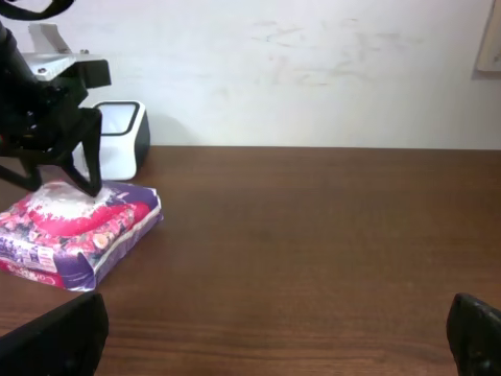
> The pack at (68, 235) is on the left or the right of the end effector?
Left.
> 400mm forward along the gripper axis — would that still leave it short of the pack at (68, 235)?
no
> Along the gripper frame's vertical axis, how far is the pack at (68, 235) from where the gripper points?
96mm down.
